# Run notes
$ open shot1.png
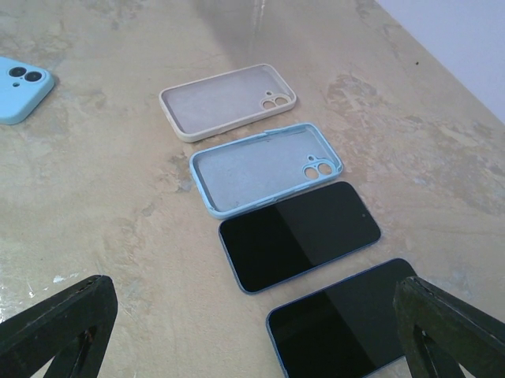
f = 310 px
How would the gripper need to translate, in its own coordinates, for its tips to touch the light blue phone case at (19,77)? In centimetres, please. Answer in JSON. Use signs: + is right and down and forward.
{"right_cm": -25.1, "down_cm": -3.4, "forward_cm": 26.8}
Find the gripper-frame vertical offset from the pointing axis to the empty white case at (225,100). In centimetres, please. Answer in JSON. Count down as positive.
{"down_cm": -0.4}
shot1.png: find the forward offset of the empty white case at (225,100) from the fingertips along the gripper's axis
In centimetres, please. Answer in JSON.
{"estimate_cm": 29.9}
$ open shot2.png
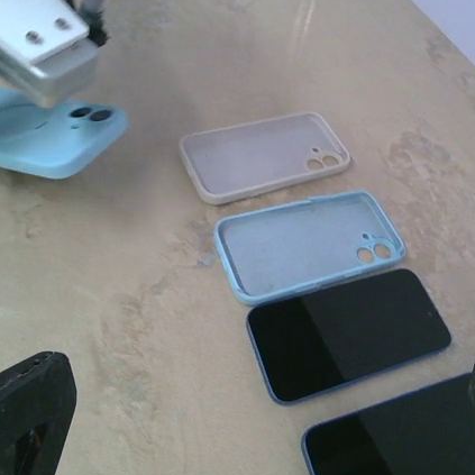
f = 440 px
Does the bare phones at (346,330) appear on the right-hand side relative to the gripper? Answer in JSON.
{"estimate": true}
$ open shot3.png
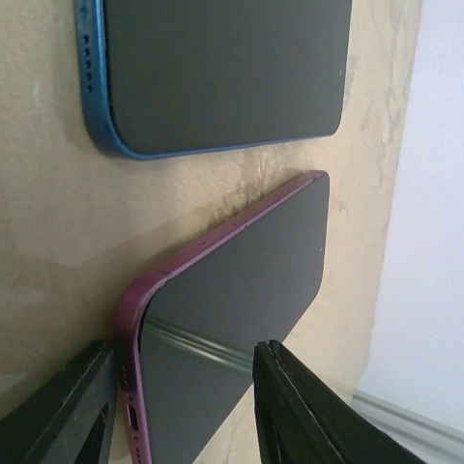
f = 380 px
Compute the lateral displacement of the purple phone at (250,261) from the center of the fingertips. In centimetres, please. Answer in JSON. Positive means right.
{"right_cm": 2.3}
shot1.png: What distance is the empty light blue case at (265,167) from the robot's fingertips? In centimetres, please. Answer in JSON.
{"estimate_cm": 23.3}
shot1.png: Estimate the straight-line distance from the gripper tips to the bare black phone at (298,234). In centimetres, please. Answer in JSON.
{"estimate_cm": 19.4}
